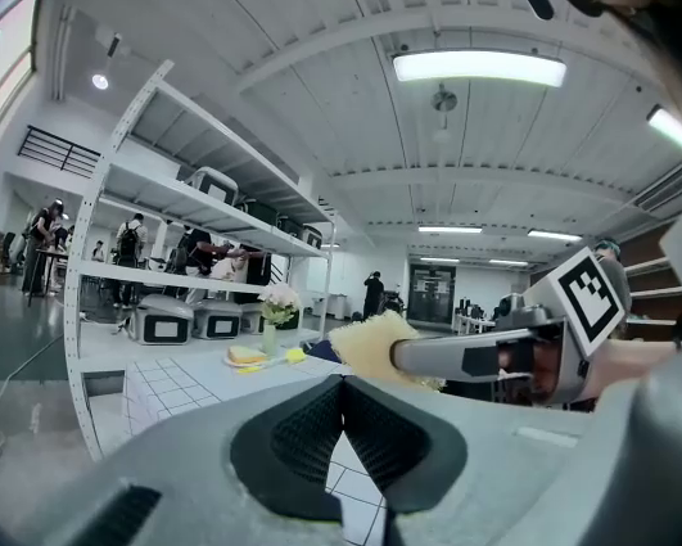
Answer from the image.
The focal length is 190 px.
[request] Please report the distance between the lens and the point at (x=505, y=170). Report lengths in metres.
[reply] Its depth is about 1.99 m.
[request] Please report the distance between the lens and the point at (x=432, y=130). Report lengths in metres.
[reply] Its depth is about 1.78 m.
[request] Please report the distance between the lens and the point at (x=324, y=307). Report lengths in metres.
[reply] Its depth is about 2.14 m.
